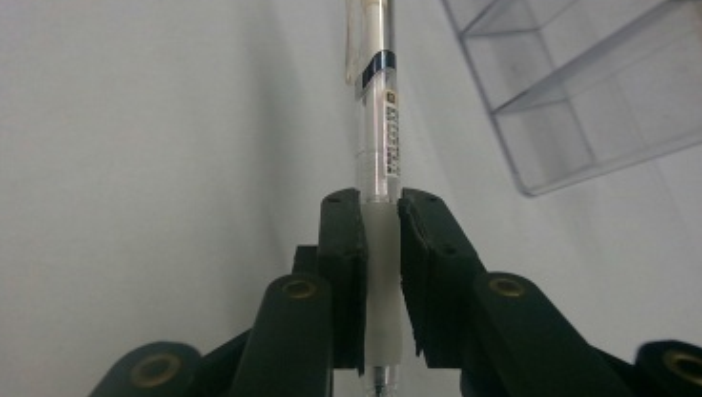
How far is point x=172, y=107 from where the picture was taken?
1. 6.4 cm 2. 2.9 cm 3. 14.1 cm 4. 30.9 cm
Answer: 3
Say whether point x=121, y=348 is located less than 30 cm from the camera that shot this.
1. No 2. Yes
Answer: 2
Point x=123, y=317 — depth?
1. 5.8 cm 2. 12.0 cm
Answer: 2
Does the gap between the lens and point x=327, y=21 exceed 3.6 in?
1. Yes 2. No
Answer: 1
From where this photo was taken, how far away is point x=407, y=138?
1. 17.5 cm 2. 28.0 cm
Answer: 1
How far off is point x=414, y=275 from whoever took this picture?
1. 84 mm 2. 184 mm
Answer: 1
